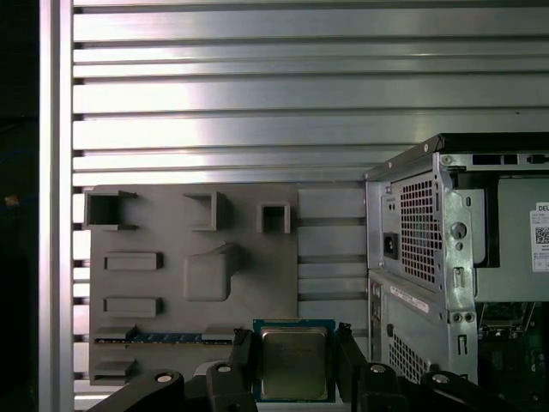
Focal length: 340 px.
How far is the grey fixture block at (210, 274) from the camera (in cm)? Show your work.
True span: about 3.2 cm
Edges: (210, 251), (210, 300)
Apparent span = 300 - 251 = 49 px
Depth = focal length * true span / apparent span = 340 * 3.2 / 49 = 22.2 cm
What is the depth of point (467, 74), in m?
0.367
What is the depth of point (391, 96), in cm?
36.7
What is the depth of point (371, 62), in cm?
36.9
